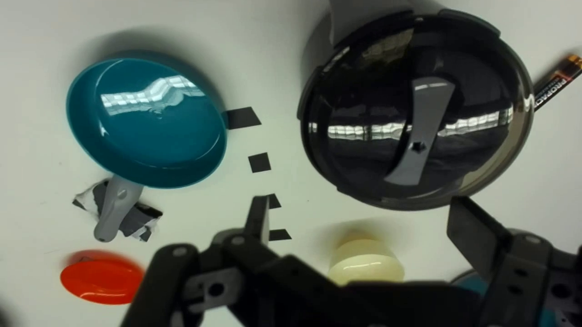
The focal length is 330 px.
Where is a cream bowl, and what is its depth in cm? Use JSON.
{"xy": [364, 263], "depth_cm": 34.9}
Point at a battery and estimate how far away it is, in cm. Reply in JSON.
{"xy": [557, 84], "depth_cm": 24.0}
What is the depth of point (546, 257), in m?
0.105
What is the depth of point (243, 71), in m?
0.244
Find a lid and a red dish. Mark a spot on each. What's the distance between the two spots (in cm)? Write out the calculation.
Lid: pixel (390, 109), depth ≈ 16.3 cm
Red dish: pixel (102, 284), depth ≈ 40.7 cm
Offset in the image plane ≈ 32.9 cm
Depth offset = 40.7 - 16.3 = 24.4 cm
Total distance = √(offset in the image plane² + depth offset²) = √(32.9² + 24.4²) = 41.0 cm
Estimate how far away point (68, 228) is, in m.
0.352
